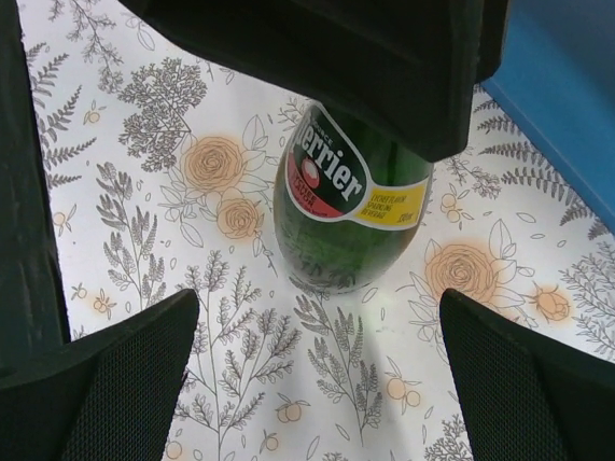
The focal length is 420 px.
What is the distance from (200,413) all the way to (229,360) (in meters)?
0.033

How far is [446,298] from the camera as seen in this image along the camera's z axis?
142mm

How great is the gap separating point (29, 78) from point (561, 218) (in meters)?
0.372

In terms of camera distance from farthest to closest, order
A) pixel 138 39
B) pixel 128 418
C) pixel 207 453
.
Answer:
pixel 138 39 > pixel 207 453 > pixel 128 418

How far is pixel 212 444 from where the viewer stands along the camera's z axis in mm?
233

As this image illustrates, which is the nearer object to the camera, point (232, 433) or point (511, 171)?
point (232, 433)

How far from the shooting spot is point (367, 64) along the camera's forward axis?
9.8 cm

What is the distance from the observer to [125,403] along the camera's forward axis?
95 millimetres

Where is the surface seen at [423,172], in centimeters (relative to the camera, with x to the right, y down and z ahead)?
(3.9, -1.9, 14.2)

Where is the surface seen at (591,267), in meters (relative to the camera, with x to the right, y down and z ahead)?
(0.174, 0.023, 0.251)

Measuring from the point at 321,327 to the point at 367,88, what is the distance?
0.561 feet

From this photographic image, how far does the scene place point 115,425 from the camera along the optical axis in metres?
0.091

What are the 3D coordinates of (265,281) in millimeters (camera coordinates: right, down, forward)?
(-25, 31, 257)

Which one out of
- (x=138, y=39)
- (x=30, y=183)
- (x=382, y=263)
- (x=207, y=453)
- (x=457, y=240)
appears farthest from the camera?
(x=138, y=39)

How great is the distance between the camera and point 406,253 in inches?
10.17

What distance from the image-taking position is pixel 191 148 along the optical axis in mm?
283

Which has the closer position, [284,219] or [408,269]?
[284,219]

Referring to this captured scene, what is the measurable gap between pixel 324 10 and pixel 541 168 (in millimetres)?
238

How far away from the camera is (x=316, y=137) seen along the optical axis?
13.9 cm

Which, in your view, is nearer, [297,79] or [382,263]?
[297,79]

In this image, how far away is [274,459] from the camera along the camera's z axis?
9.04 inches

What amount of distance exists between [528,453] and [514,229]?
7.92 inches

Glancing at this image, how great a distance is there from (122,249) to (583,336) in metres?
0.284
